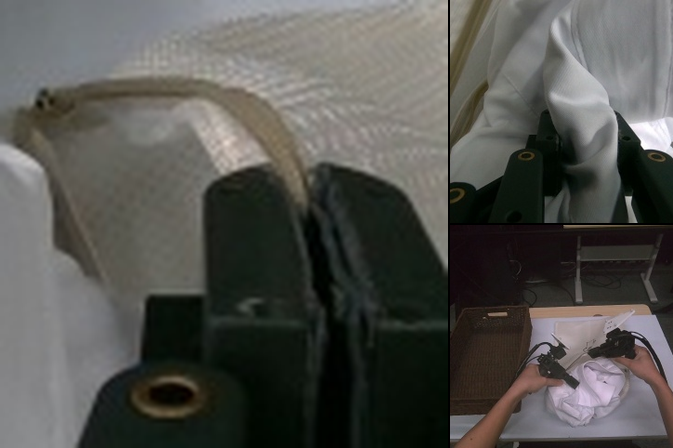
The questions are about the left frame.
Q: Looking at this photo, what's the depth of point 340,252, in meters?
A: 0.092 m.
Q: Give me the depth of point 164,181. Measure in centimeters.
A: The camera is 24.5 cm from point 164,181.
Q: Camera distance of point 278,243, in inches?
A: It's roughly 3.6 in from the lens.
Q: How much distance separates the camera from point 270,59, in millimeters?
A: 278 mm from the camera.
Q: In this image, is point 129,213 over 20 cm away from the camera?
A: yes
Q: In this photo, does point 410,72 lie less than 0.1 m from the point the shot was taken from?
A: no
